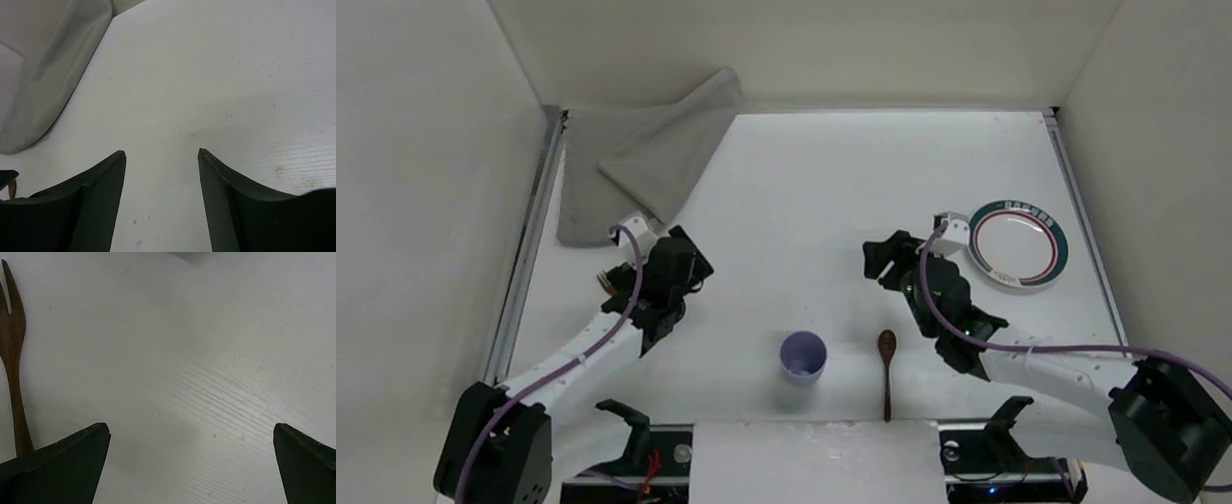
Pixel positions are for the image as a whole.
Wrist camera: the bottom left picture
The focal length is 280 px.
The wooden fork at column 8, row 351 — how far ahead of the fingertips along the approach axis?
about 60 millimetres
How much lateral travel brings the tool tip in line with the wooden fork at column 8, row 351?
125 millimetres left
